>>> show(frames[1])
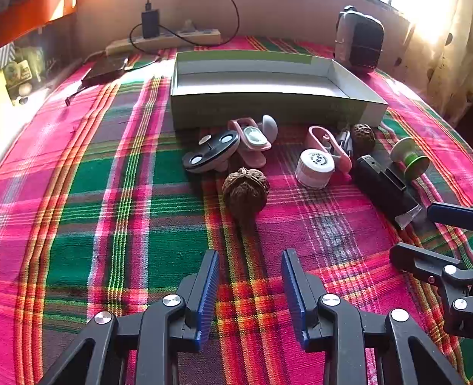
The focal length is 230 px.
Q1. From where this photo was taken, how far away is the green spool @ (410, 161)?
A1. about 6.9 inches

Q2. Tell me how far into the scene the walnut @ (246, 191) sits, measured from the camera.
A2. about 4.9 inches

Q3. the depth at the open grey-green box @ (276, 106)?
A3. about 8.0 inches

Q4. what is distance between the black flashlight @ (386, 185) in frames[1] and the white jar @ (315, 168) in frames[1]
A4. about 2.3 inches

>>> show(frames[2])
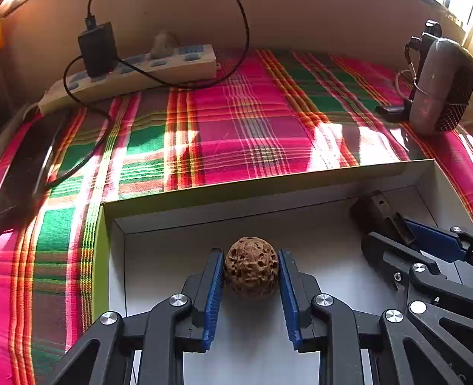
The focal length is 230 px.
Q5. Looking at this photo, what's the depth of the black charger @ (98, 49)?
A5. about 8.4 inches

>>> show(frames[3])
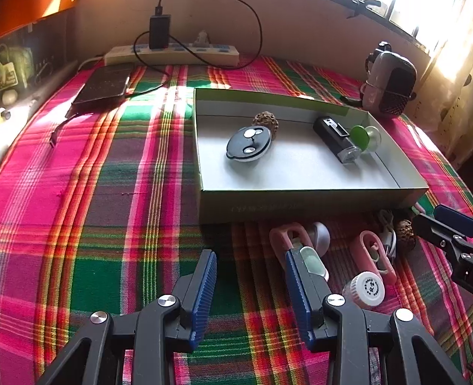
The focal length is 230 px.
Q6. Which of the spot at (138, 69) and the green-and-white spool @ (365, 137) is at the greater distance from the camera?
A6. the spot at (138, 69)

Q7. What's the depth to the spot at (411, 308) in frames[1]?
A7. about 4.1 inches

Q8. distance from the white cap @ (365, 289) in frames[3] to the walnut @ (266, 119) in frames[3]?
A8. about 6.8 inches

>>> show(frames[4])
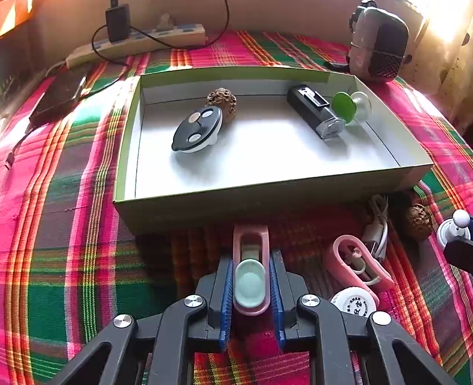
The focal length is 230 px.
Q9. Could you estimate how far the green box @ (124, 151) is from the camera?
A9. about 5.2 inches

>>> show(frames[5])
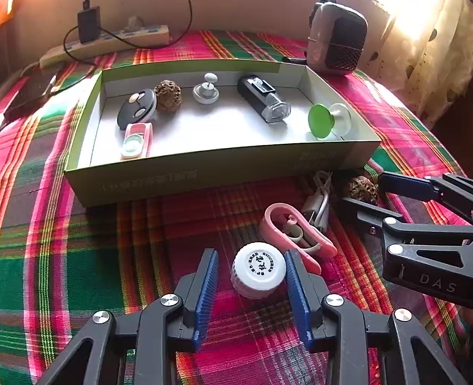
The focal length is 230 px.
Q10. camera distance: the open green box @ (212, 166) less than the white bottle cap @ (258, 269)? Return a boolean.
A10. false

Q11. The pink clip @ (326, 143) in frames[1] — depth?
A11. about 7.4 inches

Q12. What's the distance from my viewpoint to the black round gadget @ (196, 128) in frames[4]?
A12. about 6.5 inches

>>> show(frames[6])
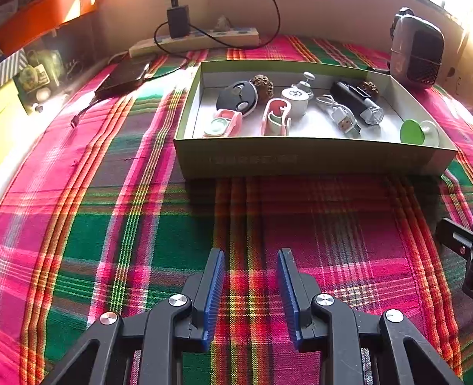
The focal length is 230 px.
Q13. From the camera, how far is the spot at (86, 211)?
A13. about 6.0 inches

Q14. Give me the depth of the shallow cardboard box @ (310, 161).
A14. about 6.0 inches

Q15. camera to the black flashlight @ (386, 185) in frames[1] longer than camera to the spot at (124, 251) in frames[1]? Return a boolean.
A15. true

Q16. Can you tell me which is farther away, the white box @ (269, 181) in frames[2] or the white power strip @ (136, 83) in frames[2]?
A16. the white power strip

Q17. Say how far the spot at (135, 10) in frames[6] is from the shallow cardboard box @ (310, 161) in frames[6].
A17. about 21.7 inches

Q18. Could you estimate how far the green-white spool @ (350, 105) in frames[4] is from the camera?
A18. about 7.8 inches

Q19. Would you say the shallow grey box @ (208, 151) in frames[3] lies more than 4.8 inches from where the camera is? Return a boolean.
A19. true

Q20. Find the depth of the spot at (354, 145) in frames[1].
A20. about 7.8 inches

